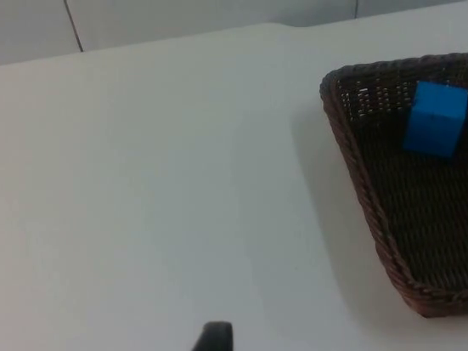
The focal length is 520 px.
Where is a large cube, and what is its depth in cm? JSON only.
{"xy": [436, 118], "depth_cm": 50.1}
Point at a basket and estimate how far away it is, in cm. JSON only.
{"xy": [363, 178], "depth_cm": 45.0}
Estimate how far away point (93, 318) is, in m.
0.457
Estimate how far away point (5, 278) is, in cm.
49.0
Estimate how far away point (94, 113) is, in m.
0.644
